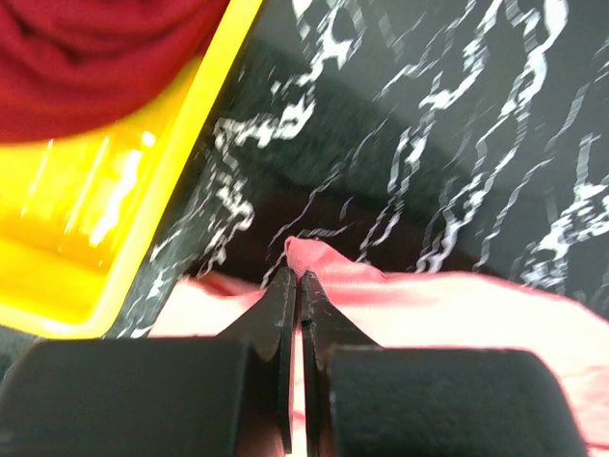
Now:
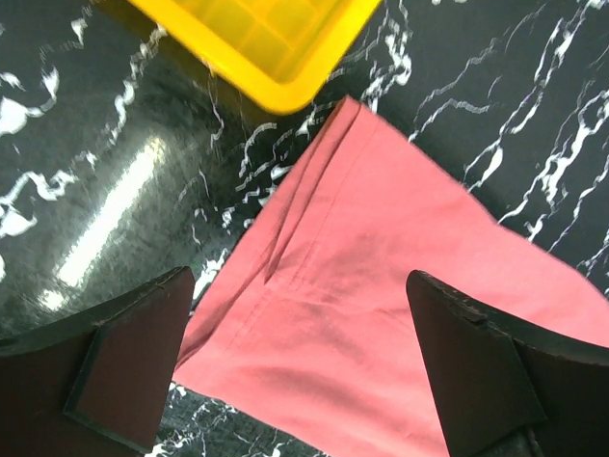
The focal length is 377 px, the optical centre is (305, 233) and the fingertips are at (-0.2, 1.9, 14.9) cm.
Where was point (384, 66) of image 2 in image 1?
[223, 218]
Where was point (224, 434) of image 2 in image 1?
out of view
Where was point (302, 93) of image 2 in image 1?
[104, 320]
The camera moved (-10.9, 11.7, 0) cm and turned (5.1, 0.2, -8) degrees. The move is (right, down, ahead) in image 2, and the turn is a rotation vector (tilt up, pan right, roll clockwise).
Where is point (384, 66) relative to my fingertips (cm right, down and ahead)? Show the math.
Match in image 1: (223, 218)
Lens distortion: small
Corrected for the turn = (223, 218) rotated by (-5.1, -0.2, 8) degrees = (222, 240)
Shift in y = 240 - 66 = 174 px
Pixels from centre = 240 - 233 = 7 px
Depth = (focal length * move down - pixels from centre * move ahead) / shift = (377 * 11.7 - 7 * 0) / 174 = (4410.9 - 0) / 174 = 4410.9 / 174 = 25.3 cm
Right of the camera: about 5.4 cm
Down from the camera: about -11.4 cm
Offset = (right, down, depth) - fingertips = (5.4, -11.4, 25.3) - (-0.2, 1.9, 14.9) = (5.6, -13.3, 10.4) cm
Between the fingers? no
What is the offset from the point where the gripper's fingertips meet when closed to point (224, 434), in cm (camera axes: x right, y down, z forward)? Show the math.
Match in image 1: out of view, so can't triangulate
Depth: about 28.1 cm
Right of the camera = (x - centre x) * depth / focal length = (224 - 305) * 28.1 / 377 = -6.0 cm
Down from the camera = (y - centre y) * depth / focal length = (434 - 233) * 28.1 / 377 = 15.0 cm
Offset = (right, down, depth) - fingertips = (-6.0, 15.0, 28.1) - (-0.2, 1.9, 14.9) = (-5.8, 13.1, 13.2) cm
Between the fingers? no
